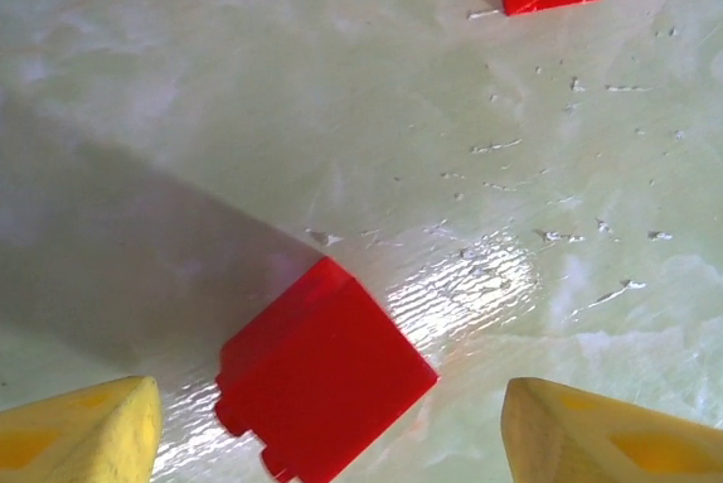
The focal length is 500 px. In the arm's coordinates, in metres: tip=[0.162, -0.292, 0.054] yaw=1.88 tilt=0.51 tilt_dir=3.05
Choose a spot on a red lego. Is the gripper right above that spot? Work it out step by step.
Red lego: pixel (320, 373)
Where the gripper would land: (320, 353)
Gap right in the image ≈ 0.000 m
Gap up in the image ≈ -0.004 m
Image right, in the arm's axes = (cos(yaw), sin(yaw)) = (cos(1.88), sin(1.88)) = (-0.304, 0.953)
Image up, in the arm's axes = (-sin(yaw), cos(yaw)) = (-0.953, -0.304)
Move = gap right × image right + gap up × image up = 0.000 × (-0.304, 0.953) + (-0.004) × (-0.953, -0.304) = (0.004, 0.001) m
New position = tip + move = (0.162, -0.292) + (0.004, 0.001) = (0.166, -0.291) m
Distance to move = √(0.004² + 0.001²) = 0.004 m
Lined up (within 0.02 m)? 0.004 < 0.02, so yes
